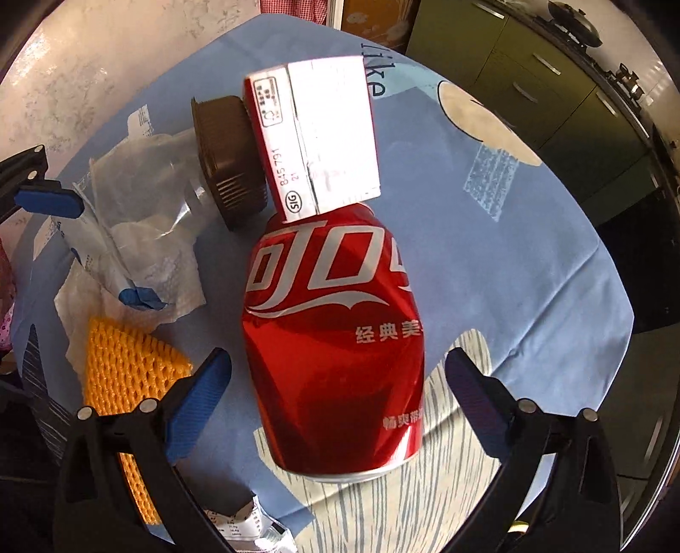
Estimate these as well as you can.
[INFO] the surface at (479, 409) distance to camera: 8 cm
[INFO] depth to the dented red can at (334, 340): 9 cm
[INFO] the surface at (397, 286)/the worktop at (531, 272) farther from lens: the worktop at (531, 272)
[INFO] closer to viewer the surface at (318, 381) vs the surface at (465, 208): the surface at (318, 381)
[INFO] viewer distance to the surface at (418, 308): 15 cm
